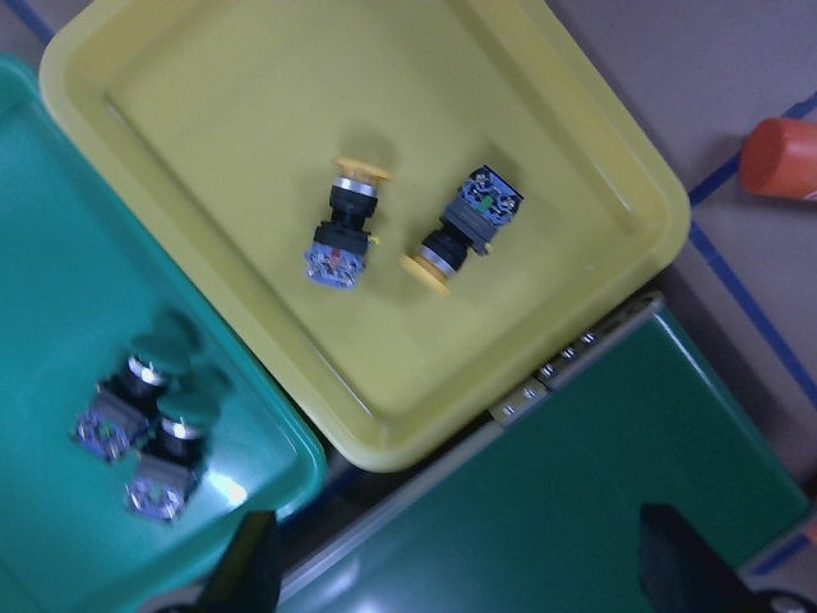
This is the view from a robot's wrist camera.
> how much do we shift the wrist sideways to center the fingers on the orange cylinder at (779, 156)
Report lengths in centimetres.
right: 20.1 cm
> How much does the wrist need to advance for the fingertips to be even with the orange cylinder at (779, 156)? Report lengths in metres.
about 0.200 m
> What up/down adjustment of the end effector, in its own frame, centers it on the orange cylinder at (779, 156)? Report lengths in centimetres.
up: 12.7 cm
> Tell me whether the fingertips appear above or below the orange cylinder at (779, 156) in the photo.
below
